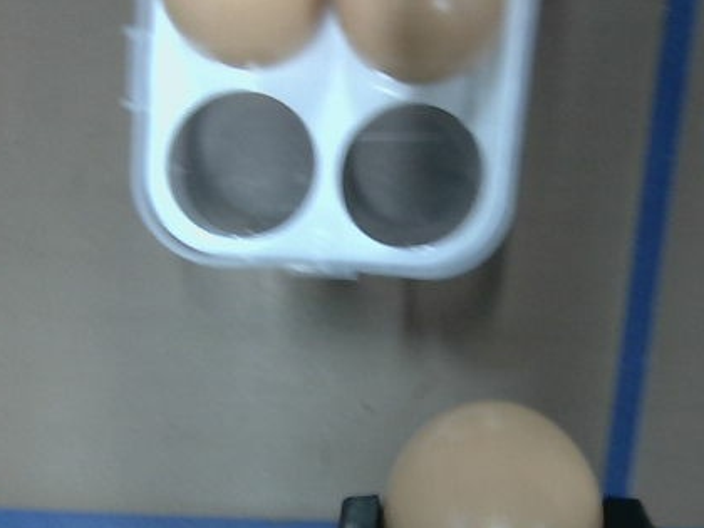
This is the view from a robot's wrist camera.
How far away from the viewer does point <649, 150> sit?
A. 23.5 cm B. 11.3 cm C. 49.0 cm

A

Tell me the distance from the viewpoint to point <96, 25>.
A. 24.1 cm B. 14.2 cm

A

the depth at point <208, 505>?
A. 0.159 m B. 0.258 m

B

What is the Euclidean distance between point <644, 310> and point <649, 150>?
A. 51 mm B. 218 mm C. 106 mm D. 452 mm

A

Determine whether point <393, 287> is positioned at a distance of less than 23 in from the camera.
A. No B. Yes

B

